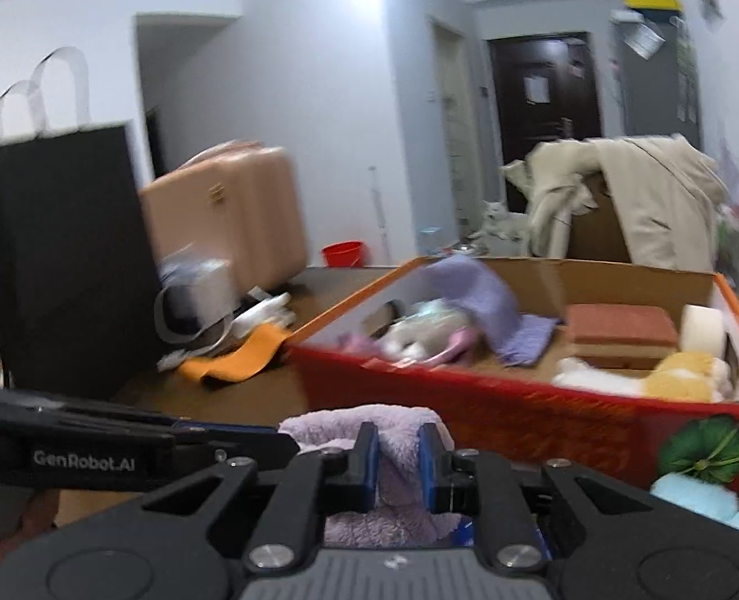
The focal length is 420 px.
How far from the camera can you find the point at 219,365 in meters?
0.43

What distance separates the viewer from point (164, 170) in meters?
4.16

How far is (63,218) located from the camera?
38.4cm

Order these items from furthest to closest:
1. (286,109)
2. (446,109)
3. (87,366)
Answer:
(446,109) → (286,109) → (87,366)

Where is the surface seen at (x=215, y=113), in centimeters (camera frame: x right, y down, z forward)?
(-145.2, -175.6, 346.5)

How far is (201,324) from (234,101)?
11.139 ft

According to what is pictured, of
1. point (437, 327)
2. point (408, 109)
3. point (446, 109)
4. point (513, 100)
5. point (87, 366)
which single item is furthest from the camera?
point (513, 100)

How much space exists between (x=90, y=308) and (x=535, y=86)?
469.4cm

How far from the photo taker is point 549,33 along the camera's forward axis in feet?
11.59

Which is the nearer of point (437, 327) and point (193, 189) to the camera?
point (437, 327)

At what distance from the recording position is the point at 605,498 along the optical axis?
70 mm

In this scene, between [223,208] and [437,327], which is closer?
[437,327]

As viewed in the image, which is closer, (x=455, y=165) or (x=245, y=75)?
(x=245, y=75)

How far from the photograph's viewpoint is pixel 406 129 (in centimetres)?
273.1

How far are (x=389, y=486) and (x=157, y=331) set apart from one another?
20.22 inches

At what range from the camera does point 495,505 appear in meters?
0.07

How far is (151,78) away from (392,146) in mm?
3133

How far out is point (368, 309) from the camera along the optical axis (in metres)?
0.39

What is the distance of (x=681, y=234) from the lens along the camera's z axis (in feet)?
2.53

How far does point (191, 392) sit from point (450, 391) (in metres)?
0.30

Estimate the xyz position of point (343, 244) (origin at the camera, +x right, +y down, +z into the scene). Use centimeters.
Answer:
(-20.2, -42.4, 322.0)

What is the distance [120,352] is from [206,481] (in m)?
0.47

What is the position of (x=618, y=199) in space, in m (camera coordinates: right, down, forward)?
(0.599, -0.259, 0.876)
